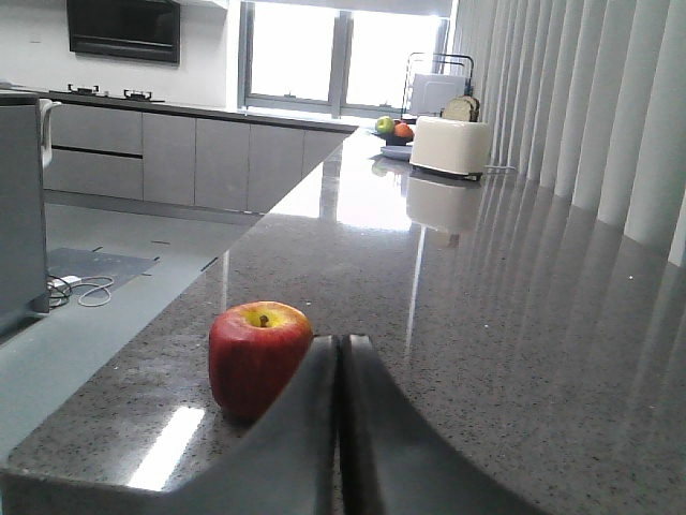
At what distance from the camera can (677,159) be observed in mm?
869

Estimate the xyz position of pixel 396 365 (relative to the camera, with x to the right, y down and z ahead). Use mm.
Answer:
(44, 102, 430)

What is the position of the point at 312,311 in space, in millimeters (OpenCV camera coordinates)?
(-29, 70, 517)

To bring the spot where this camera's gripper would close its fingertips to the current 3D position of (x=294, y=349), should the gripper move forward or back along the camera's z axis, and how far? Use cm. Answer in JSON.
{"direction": "forward", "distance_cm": 20.2}

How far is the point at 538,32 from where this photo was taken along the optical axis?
1705 millimetres

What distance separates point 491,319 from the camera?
54.0 cm

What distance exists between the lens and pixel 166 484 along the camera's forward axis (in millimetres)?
279

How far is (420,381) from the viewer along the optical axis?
0.410m

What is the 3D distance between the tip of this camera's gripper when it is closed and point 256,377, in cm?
20.8

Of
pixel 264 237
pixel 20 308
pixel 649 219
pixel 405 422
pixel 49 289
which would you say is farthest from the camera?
pixel 49 289

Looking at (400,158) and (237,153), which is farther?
(237,153)

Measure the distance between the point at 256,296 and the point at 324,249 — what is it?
0.197 meters

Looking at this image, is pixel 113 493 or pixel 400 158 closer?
pixel 113 493

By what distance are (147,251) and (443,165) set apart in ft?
7.208

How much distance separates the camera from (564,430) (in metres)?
0.365

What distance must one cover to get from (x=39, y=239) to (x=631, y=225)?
6.830ft

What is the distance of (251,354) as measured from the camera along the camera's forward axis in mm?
313

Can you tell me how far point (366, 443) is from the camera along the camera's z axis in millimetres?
76

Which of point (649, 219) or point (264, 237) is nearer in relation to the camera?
point (264, 237)

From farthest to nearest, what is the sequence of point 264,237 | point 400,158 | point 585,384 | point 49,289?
point 49,289, point 400,158, point 264,237, point 585,384

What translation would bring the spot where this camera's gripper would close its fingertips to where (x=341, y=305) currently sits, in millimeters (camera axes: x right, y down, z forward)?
(-1, 37, 421)

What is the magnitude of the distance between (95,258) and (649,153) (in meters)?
2.803

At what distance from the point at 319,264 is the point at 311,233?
143 mm

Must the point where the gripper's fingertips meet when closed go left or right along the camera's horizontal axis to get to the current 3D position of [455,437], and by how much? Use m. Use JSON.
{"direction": "right", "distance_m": 0.073}

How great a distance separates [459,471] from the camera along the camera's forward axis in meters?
0.068

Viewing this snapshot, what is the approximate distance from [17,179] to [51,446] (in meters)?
1.980

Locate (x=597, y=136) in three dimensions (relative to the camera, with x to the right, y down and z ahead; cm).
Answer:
(56.6, -22.9, 118.6)
